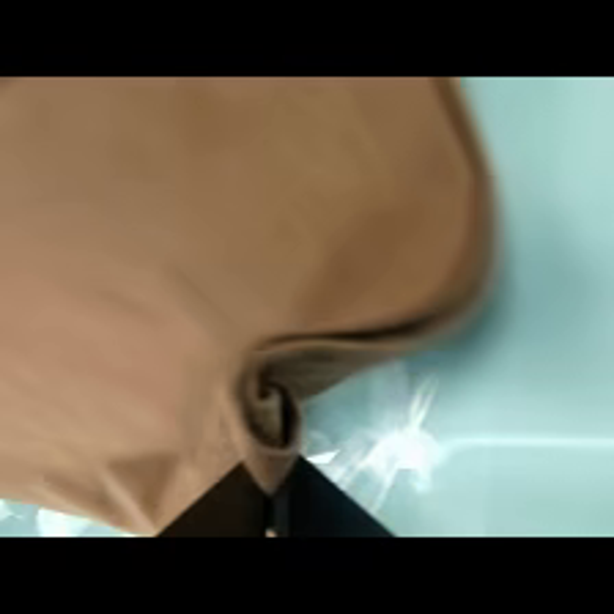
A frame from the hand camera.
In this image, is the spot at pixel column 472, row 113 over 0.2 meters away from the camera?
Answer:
no
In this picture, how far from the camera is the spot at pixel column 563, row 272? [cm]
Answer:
14.0 centimeters
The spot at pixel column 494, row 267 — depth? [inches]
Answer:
5.9 inches
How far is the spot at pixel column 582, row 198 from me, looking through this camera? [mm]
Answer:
131 millimeters
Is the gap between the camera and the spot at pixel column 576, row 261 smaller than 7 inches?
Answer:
yes
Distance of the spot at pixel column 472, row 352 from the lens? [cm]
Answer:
16.3 centimeters
